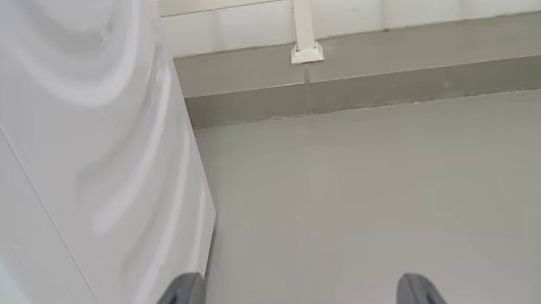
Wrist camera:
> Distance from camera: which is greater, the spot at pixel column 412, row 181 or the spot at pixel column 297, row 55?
The spot at pixel column 297, row 55
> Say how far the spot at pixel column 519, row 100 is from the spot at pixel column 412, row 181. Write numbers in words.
Thirty-seven centimetres
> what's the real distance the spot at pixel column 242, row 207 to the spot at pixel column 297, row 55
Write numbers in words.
Forty-seven centimetres
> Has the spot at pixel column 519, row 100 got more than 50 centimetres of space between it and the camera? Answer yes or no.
Yes
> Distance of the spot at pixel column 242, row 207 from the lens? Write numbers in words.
Eighty-seven centimetres
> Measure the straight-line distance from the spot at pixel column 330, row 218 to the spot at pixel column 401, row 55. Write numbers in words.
Fifty-one centimetres
